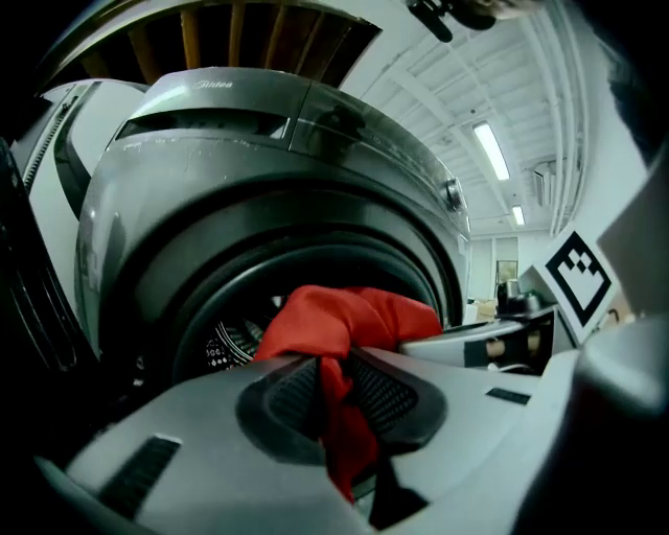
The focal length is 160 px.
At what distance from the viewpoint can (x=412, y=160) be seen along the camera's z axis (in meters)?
0.161

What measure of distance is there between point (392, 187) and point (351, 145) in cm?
5.9

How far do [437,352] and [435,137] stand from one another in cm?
266.5

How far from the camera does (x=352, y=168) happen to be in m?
0.131

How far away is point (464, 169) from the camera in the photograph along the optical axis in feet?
6.260

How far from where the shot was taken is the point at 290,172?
11.3 centimetres

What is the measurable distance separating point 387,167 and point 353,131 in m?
0.054

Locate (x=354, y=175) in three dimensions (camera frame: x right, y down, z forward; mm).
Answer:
(19, -89, 132)

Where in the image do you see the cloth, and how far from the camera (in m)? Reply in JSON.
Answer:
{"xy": [349, 319], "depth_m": 0.110}

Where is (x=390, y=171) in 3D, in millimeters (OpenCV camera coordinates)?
(59, -106, 147)

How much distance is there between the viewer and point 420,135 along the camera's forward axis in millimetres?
1583

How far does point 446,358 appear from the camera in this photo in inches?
3.66

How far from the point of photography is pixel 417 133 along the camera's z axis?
1564 millimetres

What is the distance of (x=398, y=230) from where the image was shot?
15.1 centimetres
